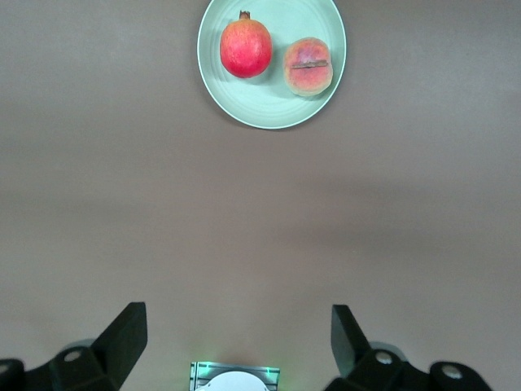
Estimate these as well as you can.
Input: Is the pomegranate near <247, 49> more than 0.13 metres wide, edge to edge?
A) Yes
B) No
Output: B
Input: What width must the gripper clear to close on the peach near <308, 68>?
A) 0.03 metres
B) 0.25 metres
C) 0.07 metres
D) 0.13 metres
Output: C
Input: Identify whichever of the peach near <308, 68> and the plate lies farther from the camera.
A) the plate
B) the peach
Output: A
